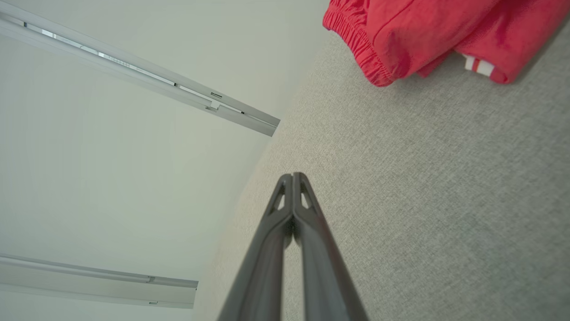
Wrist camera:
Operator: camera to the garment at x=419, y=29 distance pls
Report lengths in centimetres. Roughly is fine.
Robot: Approximately 14 centimetres
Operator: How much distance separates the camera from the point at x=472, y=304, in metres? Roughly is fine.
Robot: Approximately 0.12 metres
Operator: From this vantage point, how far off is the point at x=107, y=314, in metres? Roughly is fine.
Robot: Approximately 0.99 metres
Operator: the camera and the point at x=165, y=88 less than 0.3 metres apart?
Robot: Nope
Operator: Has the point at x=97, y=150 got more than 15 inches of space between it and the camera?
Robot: Yep
